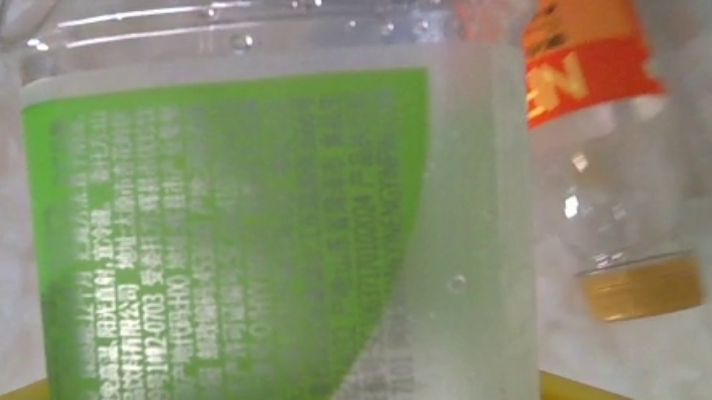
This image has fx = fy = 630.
<question>To put the gold cap seen at 656,286 dead centre, is aiming the camera a bit more to the left the correct fix?</question>
<answer>no</answer>
<question>If the photo were rotated a quarter turn clockwise, would the orange-label bottle seen at 589,53 end up nearer the bottom or top?</question>
<answer>bottom</answer>
<question>Which way should the wrist camera pan, left or right, to bring the orange-label bottle seen at 589,53 to the middle of the image?</question>
<answer>right</answer>
